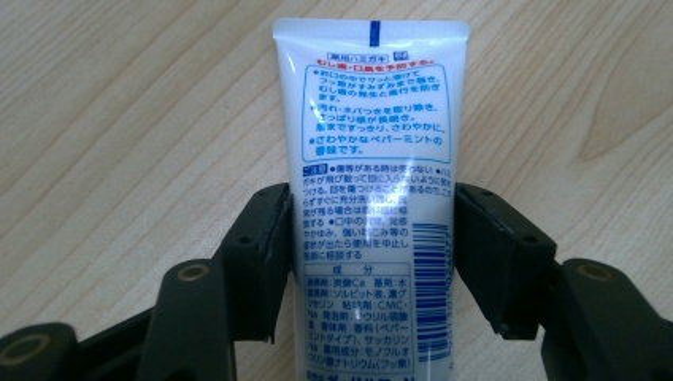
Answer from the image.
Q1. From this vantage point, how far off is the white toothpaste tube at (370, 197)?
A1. approximately 8.7 cm

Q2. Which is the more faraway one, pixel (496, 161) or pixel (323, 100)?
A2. pixel (496, 161)

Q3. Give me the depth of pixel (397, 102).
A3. approximately 9.0 cm

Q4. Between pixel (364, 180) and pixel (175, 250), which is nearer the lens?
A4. pixel (364, 180)

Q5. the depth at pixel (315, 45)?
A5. approximately 9.1 cm

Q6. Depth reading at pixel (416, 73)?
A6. approximately 9.9 cm

